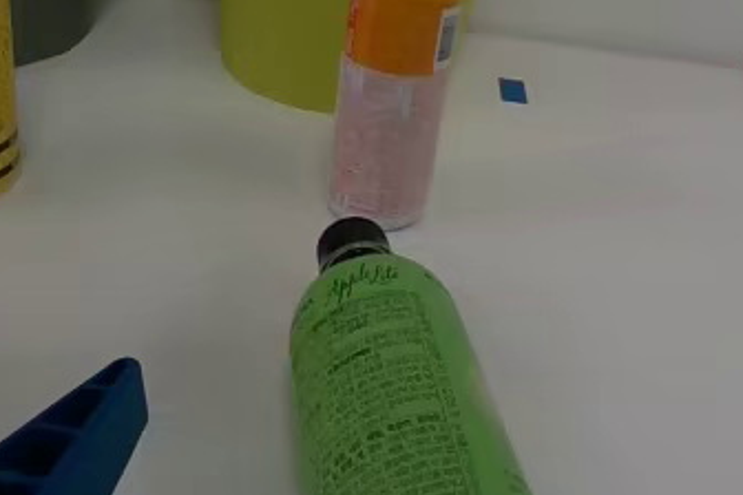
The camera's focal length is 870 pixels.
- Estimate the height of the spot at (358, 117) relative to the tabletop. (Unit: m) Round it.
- 0.06 m
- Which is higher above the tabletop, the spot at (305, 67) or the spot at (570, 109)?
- the spot at (305, 67)
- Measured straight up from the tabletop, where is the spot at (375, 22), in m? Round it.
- 0.11 m
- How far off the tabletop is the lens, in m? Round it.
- 0.25 m
